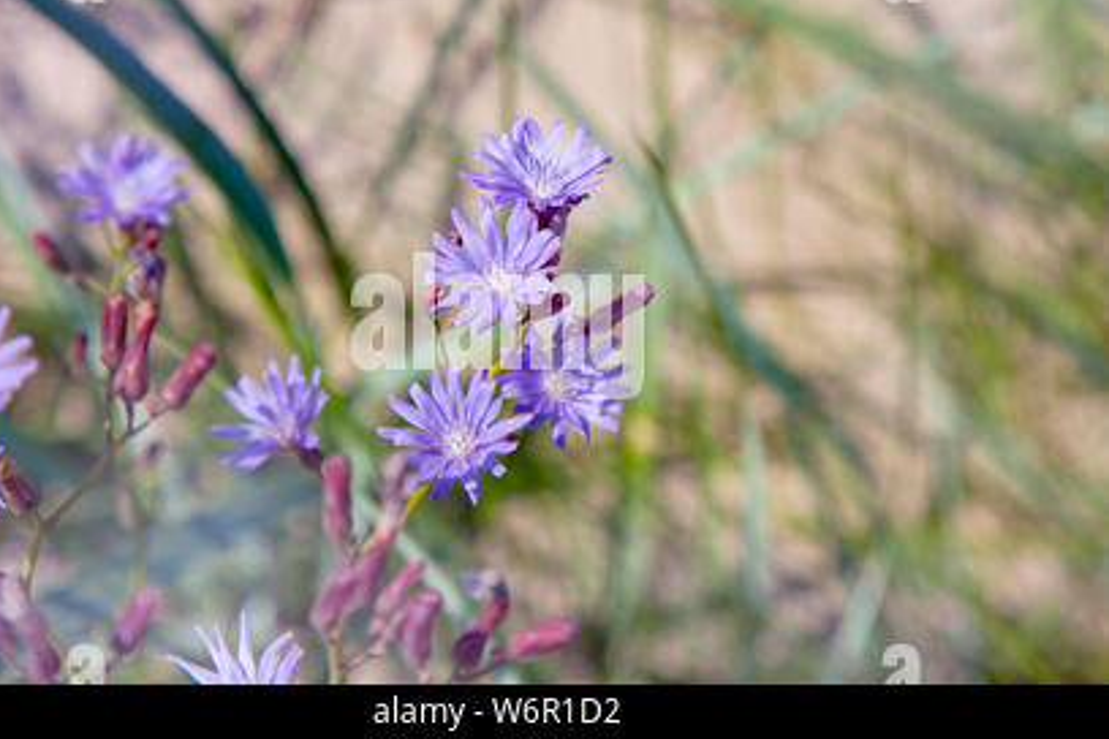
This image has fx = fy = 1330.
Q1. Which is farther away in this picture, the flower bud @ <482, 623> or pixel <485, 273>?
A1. The flower bud @ <482, 623> is further.

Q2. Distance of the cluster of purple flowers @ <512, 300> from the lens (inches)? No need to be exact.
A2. The depth is 8 inches.

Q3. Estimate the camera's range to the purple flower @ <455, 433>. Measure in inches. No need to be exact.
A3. It's 8 inches away.

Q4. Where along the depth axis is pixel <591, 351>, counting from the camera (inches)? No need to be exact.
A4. About 9 inches from the camera.

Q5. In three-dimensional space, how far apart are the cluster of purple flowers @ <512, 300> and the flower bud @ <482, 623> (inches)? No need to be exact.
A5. My estimate is 3 inches.

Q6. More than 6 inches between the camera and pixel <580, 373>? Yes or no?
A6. Yes

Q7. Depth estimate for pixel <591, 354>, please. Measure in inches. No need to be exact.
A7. That's 9 inches.

